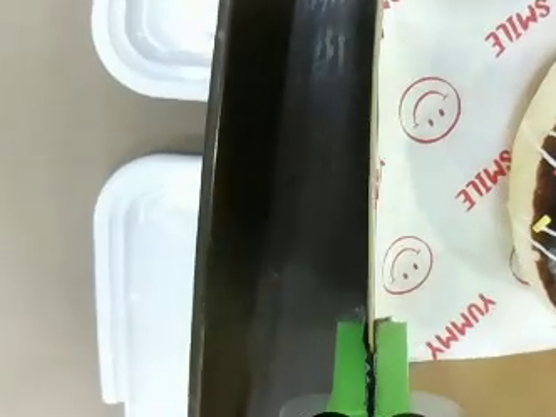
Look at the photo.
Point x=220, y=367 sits 16.6 centimetres from the camera.
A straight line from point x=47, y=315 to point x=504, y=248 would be 34.6 centimetres long.
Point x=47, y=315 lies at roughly 41.6 centimetres from the camera.
